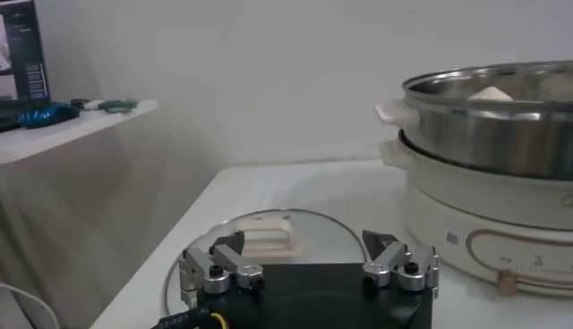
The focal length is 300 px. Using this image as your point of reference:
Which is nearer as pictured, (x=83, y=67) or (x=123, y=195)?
(x=83, y=67)

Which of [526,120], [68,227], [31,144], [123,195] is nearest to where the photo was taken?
[526,120]

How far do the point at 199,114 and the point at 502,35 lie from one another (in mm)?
702

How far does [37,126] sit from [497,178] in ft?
2.109

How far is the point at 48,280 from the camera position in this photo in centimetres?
108.2

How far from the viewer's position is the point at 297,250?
1.310ft

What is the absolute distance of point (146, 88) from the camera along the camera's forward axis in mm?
748

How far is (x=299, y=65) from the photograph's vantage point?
67.7 cm

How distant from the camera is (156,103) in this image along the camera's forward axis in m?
0.635

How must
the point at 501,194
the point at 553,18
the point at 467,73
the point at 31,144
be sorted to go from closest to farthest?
1. the point at 501,194
2. the point at 31,144
3. the point at 467,73
4. the point at 553,18

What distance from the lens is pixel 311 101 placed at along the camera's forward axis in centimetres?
70.5

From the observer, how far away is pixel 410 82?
441 millimetres

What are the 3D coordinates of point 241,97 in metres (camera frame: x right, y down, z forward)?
(-0.118, -0.173, 0.724)

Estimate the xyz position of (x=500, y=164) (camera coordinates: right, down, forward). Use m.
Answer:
(0.205, -0.002, 0.282)

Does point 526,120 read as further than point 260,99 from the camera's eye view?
No

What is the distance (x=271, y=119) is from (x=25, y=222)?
0.928m

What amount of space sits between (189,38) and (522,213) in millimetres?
704

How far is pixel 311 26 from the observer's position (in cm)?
64.1

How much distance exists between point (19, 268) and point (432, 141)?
55.91 inches

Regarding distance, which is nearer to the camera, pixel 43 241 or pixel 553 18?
pixel 553 18

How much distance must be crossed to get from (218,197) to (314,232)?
0.257m

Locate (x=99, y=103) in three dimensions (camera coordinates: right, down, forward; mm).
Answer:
(-391, -132, 602)

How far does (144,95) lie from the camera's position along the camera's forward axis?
2.478 ft
